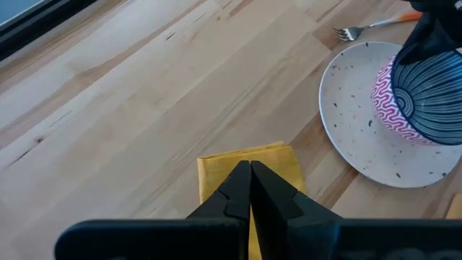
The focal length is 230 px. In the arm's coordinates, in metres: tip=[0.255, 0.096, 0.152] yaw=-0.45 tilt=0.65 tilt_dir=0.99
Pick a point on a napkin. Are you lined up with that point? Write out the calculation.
Napkin: pixel (275, 154)
Spot straight below the gripper: (228, 190)
Error right in the picture ~ 0.053 m
Error up in the picture ~ 0.040 m
Picture right, in the arm's axes = (cos(yaw), sin(yaw)) = (cos(-0.45), sin(-0.45)) = (0.900, -0.435)
Picture up, in the arm's axes = (-sin(yaw), cos(yaw)) = (0.435, 0.900)
Move = error right * picture right + error up * picture up = 0.053 * (0.900, -0.435) + 0.040 * (0.435, 0.900) = (0.065, 0.013) m
New position = tip + move = (0.255, 0.096) + (0.065, 0.013) = (0.320, 0.109) m
Length of the move = sqrt(0.065**2 + 0.013**2) = 0.066 m
Lined up (within 0.02 m)? 0.066 >= 0.02, so no
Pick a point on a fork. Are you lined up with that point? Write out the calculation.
Fork: pixel (349, 33)
Spot straight below the gripper: (228, 190)
Error right in the picture ~ 0.178 m
Error up in the picture ~ 0.228 m
Picture right, in the arm's axes = (cos(yaw), sin(yaw)) = (cos(-0.45), sin(-0.45)) = (0.900, -0.435)
Picture up, in the arm's axes = (-sin(yaw), cos(yaw)) = (0.435, 0.900)
Move = error right * picture right + error up * picture up = 0.178 * (0.900, -0.435) + 0.228 * (0.435, 0.900) = (0.259, 0.128) m
New position = tip + move = (0.255, 0.096) + (0.259, 0.128) = (0.514, 0.224) m
Length of the move = sqrt(0.259**2 + 0.128**2) = 0.289 m
Lined up (within 0.02 m)? 0.289 >= 0.02, so no
